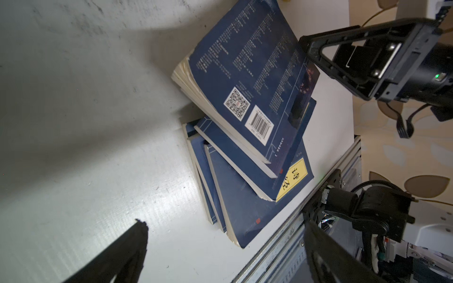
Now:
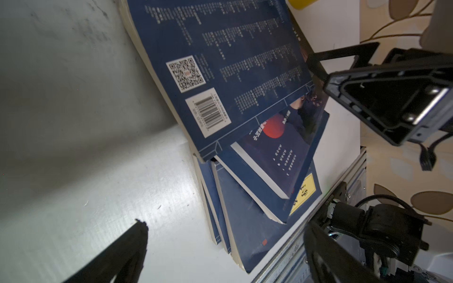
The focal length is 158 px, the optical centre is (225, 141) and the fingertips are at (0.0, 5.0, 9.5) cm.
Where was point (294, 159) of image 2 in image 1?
[282, 141]
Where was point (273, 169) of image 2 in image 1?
[262, 151]
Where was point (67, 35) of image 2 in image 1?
[66, 29]
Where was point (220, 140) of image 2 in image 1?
[212, 124]
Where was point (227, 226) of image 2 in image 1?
[222, 206]
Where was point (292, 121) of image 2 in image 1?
[280, 107]
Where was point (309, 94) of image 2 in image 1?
[297, 83]
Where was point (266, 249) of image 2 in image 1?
[260, 227]
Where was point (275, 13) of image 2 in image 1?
[267, 7]
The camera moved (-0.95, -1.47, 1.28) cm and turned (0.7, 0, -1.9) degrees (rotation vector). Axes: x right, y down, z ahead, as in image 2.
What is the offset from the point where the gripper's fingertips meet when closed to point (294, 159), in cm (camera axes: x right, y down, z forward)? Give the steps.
Same point in image 1: (282, 141)
Lens distortion: small, but non-square pixels can throw off triangulation
Depth ≈ 18.7 cm
Right of the camera = (x - centre x) · depth / focal length = (294 - 225) · 18.7 / 158 = 8.2 cm
Down from the camera = (y - centre y) · depth / focal length = (159 - 141) · 18.7 / 158 = 2.1 cm
From the fingertips = (right, down, depth) - fingertips = (8.2, 2.1, 18.7) - (0.0, 5.0, 9.5) = (8.2, -2.9, 9.2) cm
Is that point where the fingertips would close? no
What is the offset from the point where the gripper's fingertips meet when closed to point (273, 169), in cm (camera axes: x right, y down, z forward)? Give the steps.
Same point in image 1: (262, 151)
Lens distortion: small, but non-square pixels can throw off triangulation
Depth ≈ 17.0 cm
Right of the camera = (x - centre x) · depth / focal length = (273 - 225) · 17.0 / 158 = 5.2 cm
Down from the camera = (y - centre y) · depth / focal length = (169 - 141) · 17.0 / 158 = 3.0 cm
From the fingertips = (right, down, depth) - fingertips = (5.2, 3.0, 17.0) - (0.0, 5.0, 9.5) = (5.2, -2.0, 7.5) cm
Is that point where the fingertips would close? no
